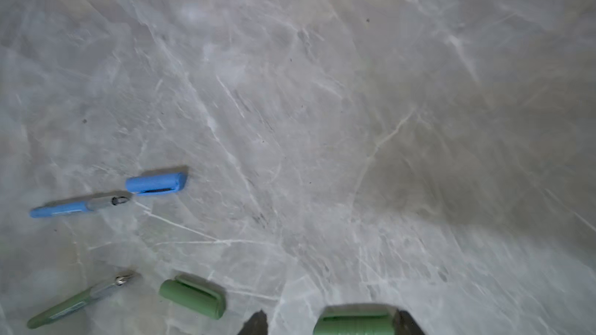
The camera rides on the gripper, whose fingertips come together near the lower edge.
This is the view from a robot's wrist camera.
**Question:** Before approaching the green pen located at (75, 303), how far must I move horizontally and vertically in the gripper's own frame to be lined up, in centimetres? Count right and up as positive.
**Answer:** [-23.2, -10.4]

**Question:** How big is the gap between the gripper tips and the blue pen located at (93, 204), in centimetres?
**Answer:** 27.2

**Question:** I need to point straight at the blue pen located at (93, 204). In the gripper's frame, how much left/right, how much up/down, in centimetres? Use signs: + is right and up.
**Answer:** [-22.8, -3.6]

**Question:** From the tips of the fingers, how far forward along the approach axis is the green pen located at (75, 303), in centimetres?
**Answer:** 9.4

